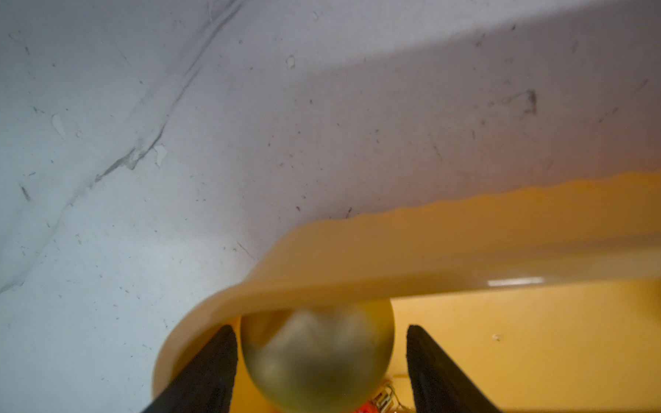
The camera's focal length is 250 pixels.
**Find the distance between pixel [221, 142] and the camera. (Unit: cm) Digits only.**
11.3

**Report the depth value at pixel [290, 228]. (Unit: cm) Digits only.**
12.3

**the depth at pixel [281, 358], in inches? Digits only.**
3.0

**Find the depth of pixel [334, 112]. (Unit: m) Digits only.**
0.102

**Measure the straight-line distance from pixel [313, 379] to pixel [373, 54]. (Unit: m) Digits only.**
0.107

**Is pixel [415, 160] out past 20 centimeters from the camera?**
No.

